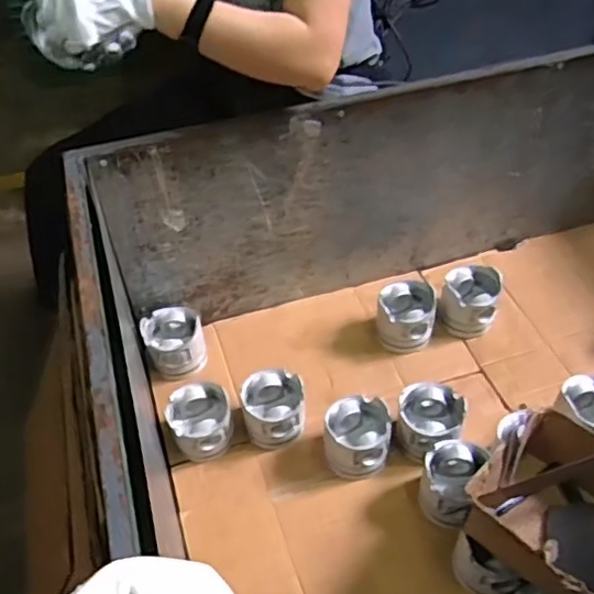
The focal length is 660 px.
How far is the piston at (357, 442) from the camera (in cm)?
93.6
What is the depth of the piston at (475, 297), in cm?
109.8
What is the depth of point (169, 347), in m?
1.030
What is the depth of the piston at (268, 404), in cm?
97.5
